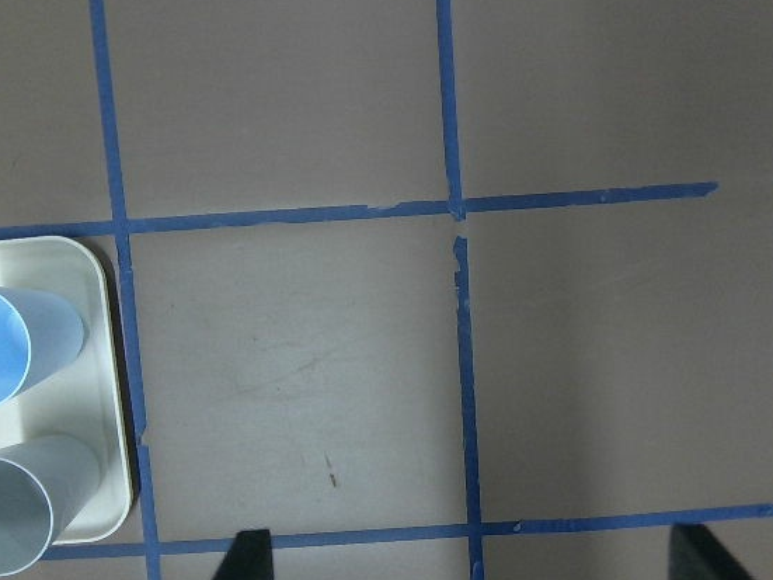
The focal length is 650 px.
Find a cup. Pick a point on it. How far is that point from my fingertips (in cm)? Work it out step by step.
Where the fingertips would meet: pixel (466, 540), depth ~ 16.0 cm
Cup: pixel (14, 495), depth ~ 45.3 cm
Forward = object depth - fingertip depth = 45.3 - 16.0 = 29.3 cm
Right of the fingertips ~ -29.3 cm
Down from the fingertips ~ 7.4 cm
Straight-line distance = sqrt(forward**2 + right**2 + down**2) = sqrt(29.3**2 + (-29.3)**2 + 7.4**2) = 42.1 cm
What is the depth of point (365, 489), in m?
0.48
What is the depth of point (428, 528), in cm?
48.3
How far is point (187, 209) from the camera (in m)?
0.46
